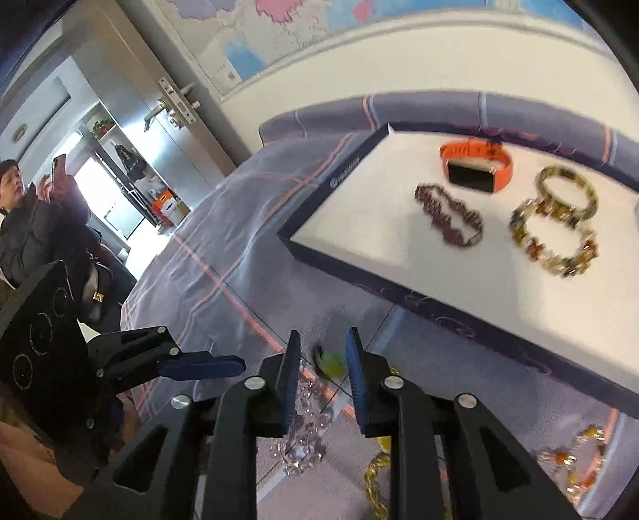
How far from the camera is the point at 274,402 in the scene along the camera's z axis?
0.239 ft

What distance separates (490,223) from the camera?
0.141m

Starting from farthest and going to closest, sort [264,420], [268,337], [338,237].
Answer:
[338,237], [268,337], [264,420]

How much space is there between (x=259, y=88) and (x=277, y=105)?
6.3 cm

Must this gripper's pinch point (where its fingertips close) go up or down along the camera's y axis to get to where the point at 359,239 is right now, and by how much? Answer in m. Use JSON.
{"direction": "up", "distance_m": 0.065}

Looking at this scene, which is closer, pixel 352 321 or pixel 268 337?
pixel 352 321

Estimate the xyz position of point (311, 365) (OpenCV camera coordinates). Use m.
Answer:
(-0.006, 0.055, 0.146)

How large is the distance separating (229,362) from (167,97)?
64.5 cm

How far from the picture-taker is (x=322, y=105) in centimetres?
35.3

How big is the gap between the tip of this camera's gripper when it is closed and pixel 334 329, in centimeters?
2.7

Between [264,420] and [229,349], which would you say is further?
[229,349]

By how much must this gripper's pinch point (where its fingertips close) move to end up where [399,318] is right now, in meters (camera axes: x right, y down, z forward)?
(0.046, -0.012, 0.010)

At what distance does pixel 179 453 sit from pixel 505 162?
27.0cm

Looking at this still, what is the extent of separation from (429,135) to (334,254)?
16.6 cm

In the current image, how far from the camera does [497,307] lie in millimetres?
112

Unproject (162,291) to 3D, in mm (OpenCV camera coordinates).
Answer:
(-220, 20, 289)

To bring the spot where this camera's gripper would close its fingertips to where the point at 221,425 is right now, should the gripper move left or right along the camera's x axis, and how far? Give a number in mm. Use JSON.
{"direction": "left", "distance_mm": 29}

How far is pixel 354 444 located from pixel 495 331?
0.090m

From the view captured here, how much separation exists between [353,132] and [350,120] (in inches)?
2.41

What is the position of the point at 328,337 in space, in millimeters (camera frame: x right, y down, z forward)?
(5, 39, 153)

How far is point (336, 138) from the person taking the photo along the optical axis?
0.307 m

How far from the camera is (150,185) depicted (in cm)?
260.4

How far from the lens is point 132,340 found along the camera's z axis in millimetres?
137

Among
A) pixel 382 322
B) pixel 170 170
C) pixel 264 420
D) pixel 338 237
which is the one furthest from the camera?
pixel 170 170

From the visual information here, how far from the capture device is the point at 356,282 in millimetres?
157

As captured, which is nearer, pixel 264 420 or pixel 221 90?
pixel 264 420

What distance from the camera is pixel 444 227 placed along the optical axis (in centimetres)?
15.6
